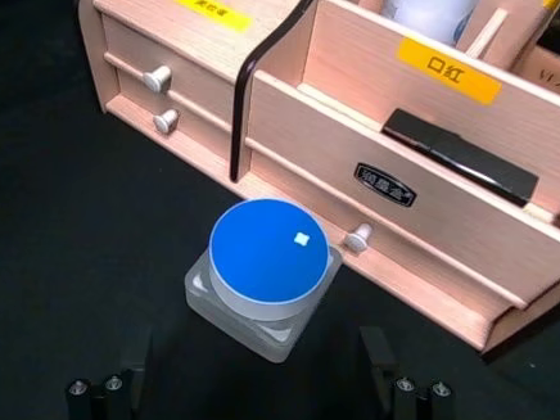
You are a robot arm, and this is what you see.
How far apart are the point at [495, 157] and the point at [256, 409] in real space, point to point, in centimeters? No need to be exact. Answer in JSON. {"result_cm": 17}
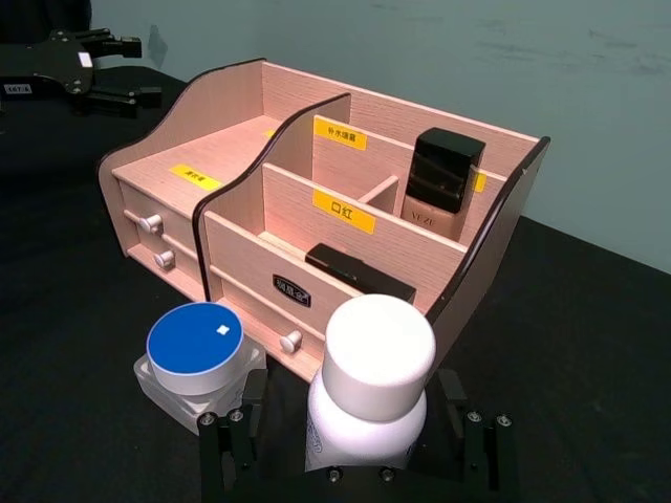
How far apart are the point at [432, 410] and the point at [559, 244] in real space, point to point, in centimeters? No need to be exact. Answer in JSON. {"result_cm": 25}
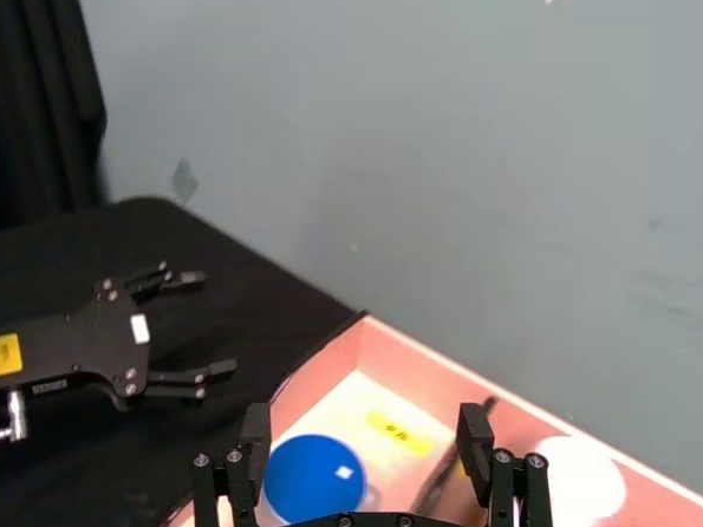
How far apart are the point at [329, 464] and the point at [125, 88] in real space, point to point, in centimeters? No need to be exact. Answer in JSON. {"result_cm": 71}
